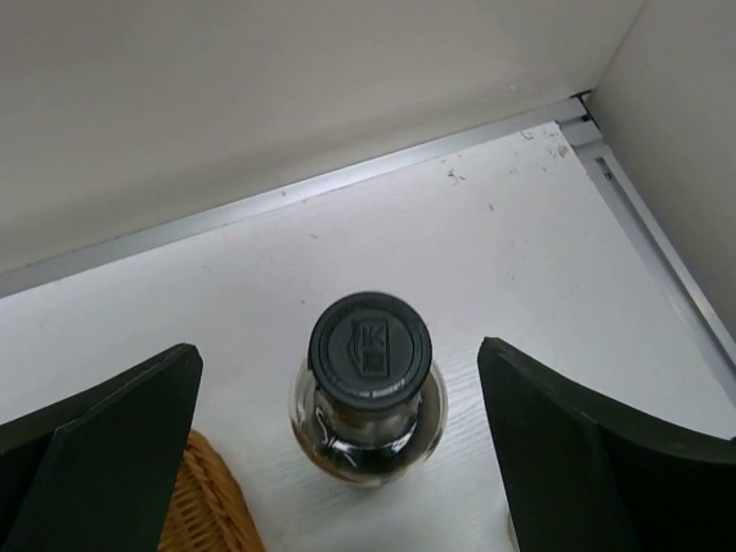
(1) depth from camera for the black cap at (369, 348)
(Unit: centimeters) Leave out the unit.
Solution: 12.0
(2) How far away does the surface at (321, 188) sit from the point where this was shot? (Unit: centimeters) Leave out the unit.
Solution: 44.0
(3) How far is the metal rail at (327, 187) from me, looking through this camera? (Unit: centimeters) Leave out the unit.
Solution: 44.0
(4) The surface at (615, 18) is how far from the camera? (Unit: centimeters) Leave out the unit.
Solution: 40.7
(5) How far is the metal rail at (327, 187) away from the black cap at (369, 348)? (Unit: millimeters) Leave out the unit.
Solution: 336
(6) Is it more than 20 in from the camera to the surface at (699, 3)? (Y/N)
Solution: N
